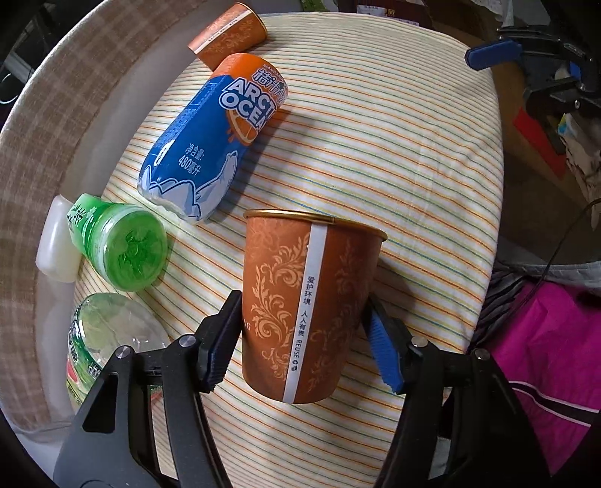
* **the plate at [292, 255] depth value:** not in view
* **pixel [455, 68] z distance from camera:** 159 millimeters
* **sensor-to-pixel [222, 412] distance:** 130 millimeters
* **depth to the cup at [306, 306]:** 81 millimeters
